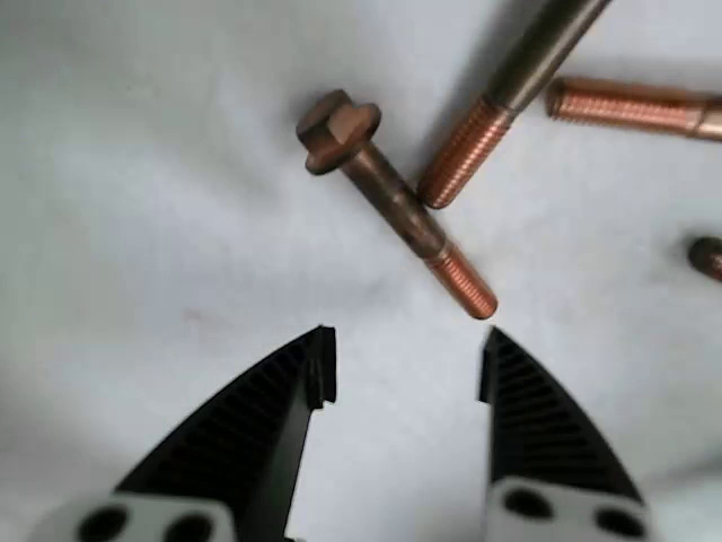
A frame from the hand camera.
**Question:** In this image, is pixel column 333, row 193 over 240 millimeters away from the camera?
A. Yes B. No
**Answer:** B

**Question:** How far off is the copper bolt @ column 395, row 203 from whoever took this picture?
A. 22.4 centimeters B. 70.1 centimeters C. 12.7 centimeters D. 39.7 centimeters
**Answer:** C

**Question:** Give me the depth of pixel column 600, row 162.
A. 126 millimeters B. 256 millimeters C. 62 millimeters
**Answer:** A

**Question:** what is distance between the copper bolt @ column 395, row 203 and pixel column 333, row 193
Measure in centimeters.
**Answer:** 2.0 centimeters.

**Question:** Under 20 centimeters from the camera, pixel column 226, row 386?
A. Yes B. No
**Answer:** A

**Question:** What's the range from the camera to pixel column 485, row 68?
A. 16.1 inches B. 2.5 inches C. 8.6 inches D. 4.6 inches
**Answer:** D

